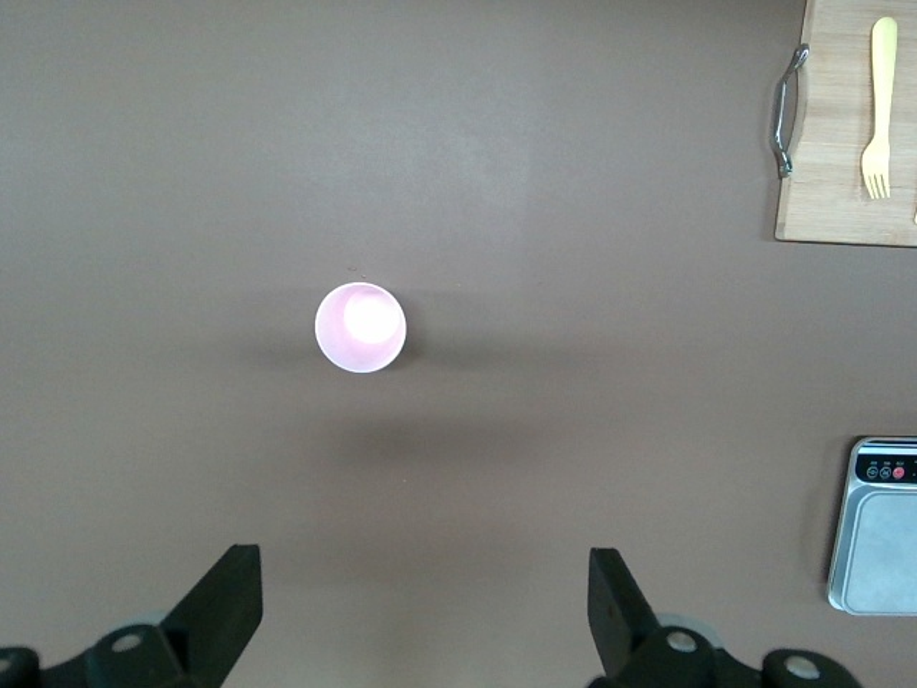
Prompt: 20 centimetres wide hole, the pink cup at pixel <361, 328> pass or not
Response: yes

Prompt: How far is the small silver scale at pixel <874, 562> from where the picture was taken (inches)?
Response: around 23.2 inches

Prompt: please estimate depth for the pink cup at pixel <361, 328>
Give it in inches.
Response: around 21.3 inches

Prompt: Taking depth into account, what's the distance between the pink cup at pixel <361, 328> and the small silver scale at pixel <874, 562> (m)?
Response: around 0.596 metres

